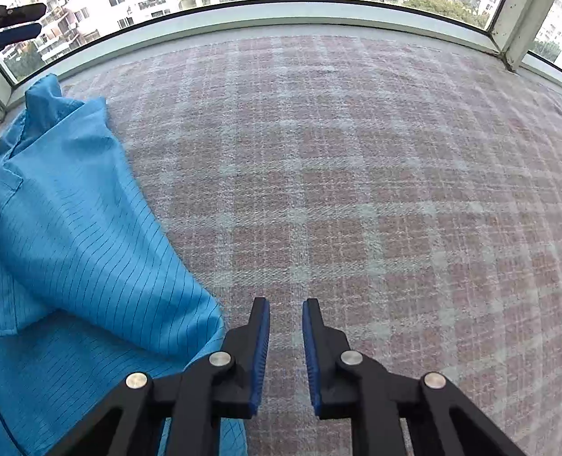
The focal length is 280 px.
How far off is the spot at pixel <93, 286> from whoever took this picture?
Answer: It's 13.3 cm away.
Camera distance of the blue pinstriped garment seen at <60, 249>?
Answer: Looks like 13.6 cm.
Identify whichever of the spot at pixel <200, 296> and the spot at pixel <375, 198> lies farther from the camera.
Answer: The more distant is the spot at pixel <375, 198>.
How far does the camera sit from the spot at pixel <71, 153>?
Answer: It's roughly 20.1 cm from the lens.
